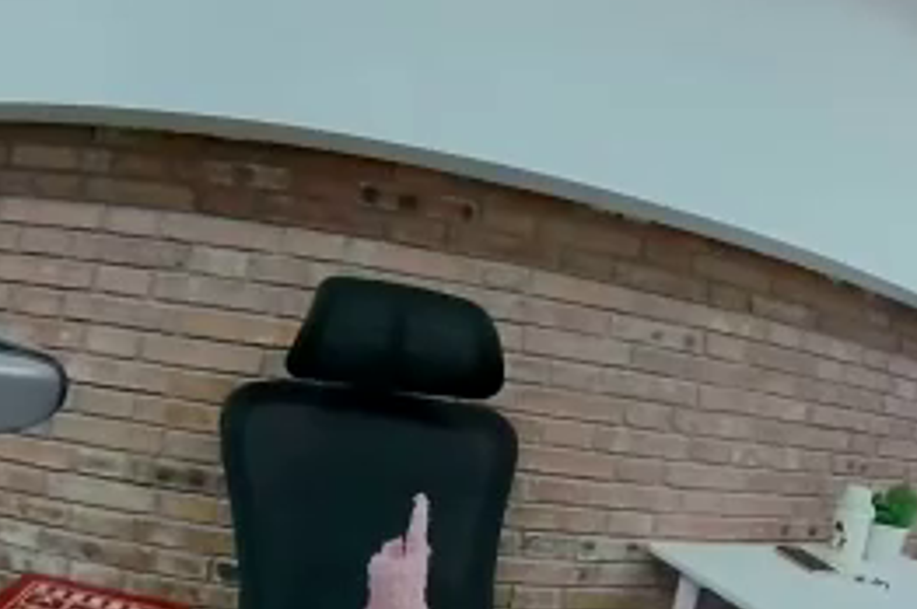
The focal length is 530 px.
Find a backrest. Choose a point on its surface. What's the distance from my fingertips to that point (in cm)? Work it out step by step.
Where the fingertips would meet: at (359, 607), depth ≈ 10.7 cm
Backrest: at (327, 460), depth ≈ 95.0 cm
Forward = object depth − fingertip depth = 95.0 − 10.7 = 84.3 cm
Right of the fingertips ≈ -11.2 cm
Down from the fingertips ≈ 13.2 cm
Straight-line distance = √(forward² + right² + down²) = √(84.3² + (-11.2)² + 13.2²) = 86.1 cm
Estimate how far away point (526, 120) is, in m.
1.002
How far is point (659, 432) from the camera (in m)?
1.184
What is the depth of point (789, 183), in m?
1.072
